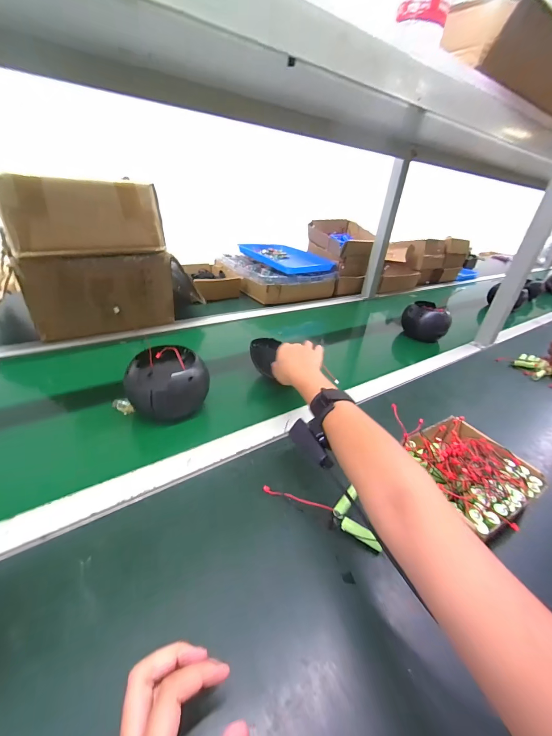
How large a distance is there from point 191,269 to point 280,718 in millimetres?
1133

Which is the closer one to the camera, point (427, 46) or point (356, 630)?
point (356, 630)

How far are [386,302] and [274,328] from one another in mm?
692

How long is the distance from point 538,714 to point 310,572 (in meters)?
0.20

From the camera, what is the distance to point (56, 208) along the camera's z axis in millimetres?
574

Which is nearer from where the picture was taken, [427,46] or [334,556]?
[334,556]

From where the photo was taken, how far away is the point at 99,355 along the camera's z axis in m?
0.74

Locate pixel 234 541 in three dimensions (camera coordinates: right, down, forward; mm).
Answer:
(-47, 197, 342)

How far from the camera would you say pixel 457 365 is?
775 mm

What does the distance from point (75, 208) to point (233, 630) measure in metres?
0.73

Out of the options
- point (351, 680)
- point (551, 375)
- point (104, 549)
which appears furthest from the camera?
point (551, 375)

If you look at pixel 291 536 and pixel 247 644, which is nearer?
pixel 247 644

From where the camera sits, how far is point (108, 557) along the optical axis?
31.4 cm

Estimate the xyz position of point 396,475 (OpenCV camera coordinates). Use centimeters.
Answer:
(11.2, 10.0, 27.8)

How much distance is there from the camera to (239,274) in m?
1.01

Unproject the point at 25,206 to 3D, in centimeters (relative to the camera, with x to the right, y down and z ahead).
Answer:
(-45.5, -29.3, 54.6)

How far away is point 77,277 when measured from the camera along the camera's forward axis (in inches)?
24.71

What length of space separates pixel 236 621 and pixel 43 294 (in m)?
0.66

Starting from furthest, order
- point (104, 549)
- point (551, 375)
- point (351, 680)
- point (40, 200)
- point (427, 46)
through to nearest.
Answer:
point (551, 375), point (40, 200), point (427, 46), point (104, 549), point (351, 680)

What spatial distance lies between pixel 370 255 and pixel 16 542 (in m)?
1.17

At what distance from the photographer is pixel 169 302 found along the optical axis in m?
0.77

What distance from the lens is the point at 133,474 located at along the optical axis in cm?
38.9

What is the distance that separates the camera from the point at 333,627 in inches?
11.16
